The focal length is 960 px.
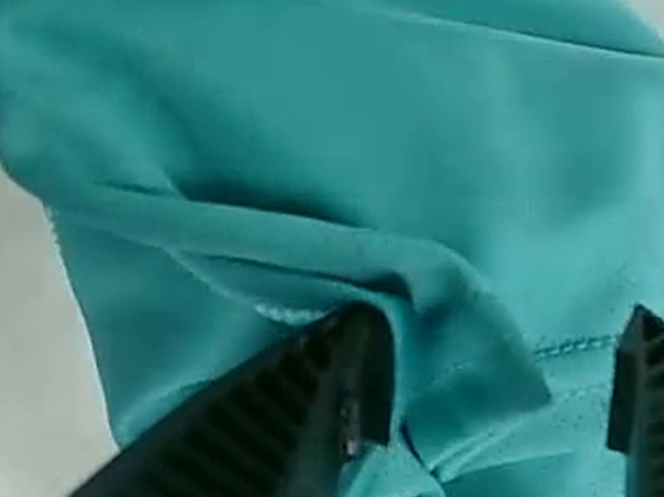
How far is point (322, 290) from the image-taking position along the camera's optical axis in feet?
0.48

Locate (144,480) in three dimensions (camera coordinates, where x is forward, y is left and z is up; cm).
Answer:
(10.0, 1.8, -2.3)

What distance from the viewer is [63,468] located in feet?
0.70

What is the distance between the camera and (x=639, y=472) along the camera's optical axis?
97mm

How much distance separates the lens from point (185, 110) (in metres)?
0.15

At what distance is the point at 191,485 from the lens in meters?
0.10

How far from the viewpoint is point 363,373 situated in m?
0.12

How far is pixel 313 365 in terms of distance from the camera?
120 mm

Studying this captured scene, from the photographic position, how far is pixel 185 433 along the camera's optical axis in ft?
0.35

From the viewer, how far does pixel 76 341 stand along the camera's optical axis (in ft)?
0.68
